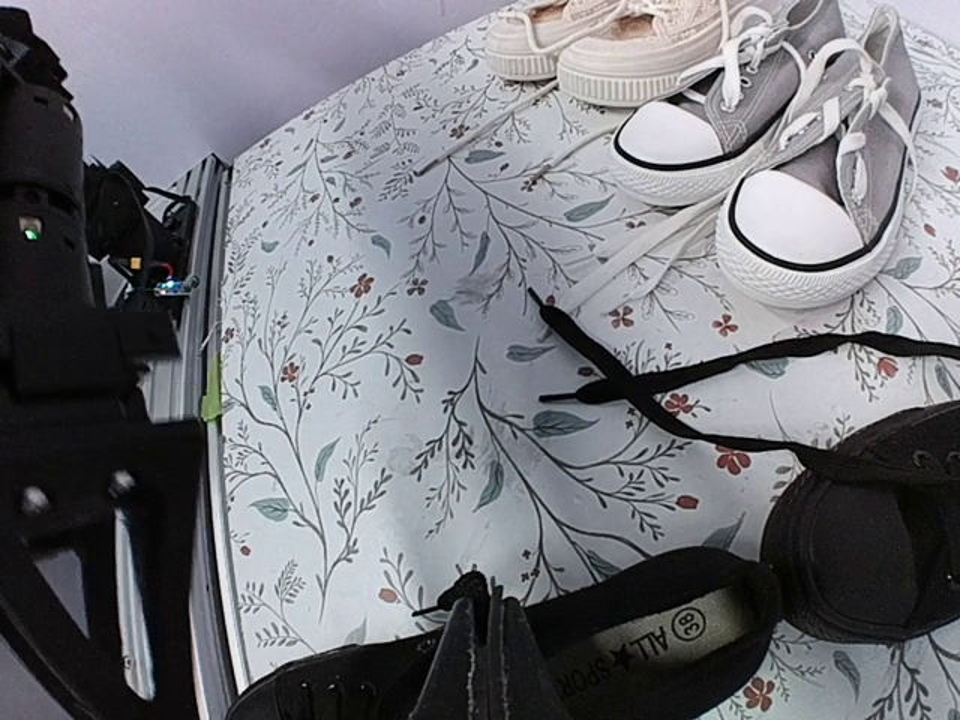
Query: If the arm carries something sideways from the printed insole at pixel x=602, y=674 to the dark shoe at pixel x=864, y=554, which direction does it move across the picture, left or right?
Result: right
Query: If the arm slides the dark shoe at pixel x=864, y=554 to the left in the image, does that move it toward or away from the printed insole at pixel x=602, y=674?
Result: toward
